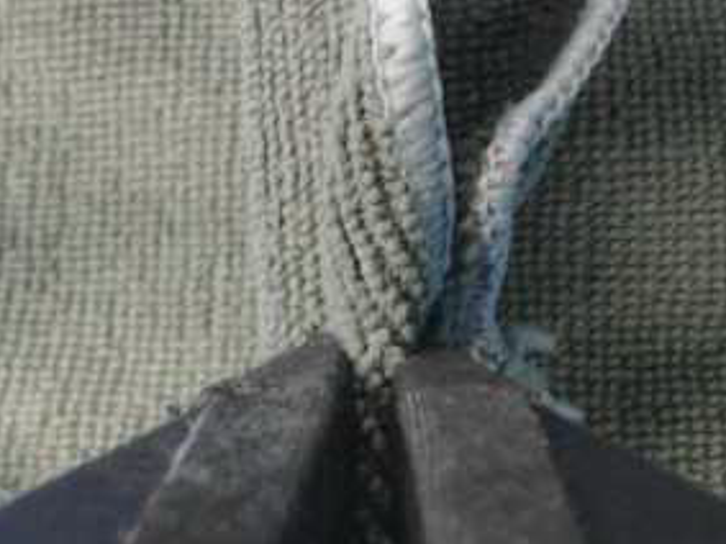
From this vantage point, how far off is the spot at pixel [126, 221]?
a: 20.1 centimeters
b: 9.1 centimeters
a
Give the depth of the spot at pixel [663, 334] relative to the camera.
a: 19.1 centimeters
b: 40.8 centimeters
a
how about the spot at pixel [701, 111], is it farther than 30 centimeters from the camera
a: No
b: Yes
a
How far off is the spot at pixel [668, 432] from whoever took this picture?
a: 4.5 centimeters
b: 18.9 centimeters
c: 9.2 centimeters
b
Looking at this photo, what's the depth of the spot at pixel [552, 373]?
a: 77.4 centimeters
b: 156.0 centimeters
c: 19.1 centimeters
d: 38.4 centimeters
c
Would you say the spot at pixel [647, 68] sits under 30 centimeters away from the camera?
a: Yes
b: No
a
Camera distance of the spot at pixel [116, 186]?
a: 6.0 centimeters
b: 37.0 centimeters
c: 11.0 centimeters
d: 20.2 centimeters
d
